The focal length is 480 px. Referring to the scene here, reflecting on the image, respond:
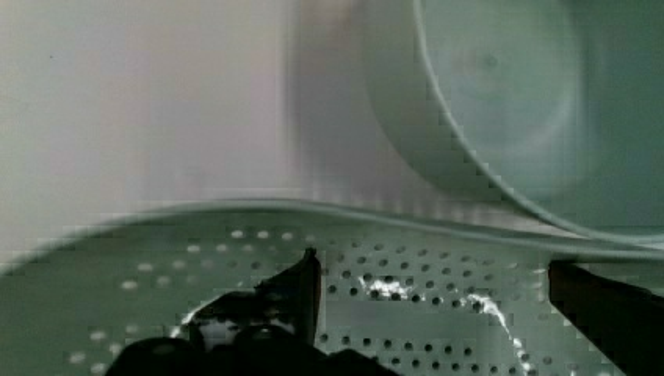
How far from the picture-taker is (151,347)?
97mm

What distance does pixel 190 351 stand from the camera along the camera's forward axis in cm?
9.6

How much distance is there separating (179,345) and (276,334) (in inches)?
0.76

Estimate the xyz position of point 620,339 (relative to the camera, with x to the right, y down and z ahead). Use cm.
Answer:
(7.6, 4.2, 13.1)

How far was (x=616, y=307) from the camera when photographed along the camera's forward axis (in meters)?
0.133

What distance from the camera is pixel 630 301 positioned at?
127 millimetres

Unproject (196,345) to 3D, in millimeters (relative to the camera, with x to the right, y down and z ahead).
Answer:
(-29, 33, 99)

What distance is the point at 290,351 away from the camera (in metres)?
0.096

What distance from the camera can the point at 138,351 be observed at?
3.81 inches

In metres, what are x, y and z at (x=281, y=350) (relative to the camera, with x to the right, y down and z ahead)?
(-0.012, 0.033, 0.097)

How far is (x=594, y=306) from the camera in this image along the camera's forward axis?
0.144m

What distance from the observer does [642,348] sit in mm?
120

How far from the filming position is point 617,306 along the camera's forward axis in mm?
132
